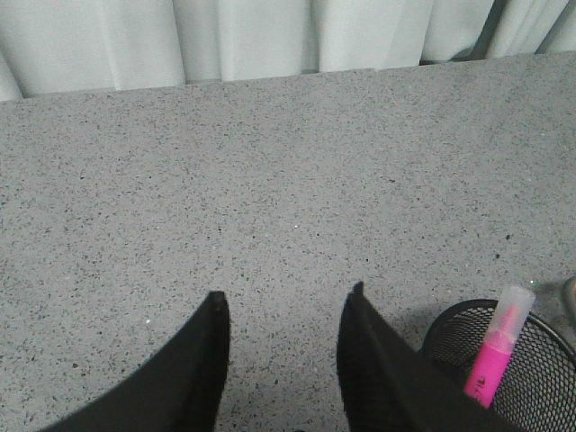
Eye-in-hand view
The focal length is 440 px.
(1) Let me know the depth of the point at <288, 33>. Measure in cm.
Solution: 46.3
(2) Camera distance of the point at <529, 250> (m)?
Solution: 0.393
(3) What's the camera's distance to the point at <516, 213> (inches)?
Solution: 16.4
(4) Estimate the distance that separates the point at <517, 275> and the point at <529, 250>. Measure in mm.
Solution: 32
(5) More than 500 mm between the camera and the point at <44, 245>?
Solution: no
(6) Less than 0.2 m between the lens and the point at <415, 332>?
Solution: no
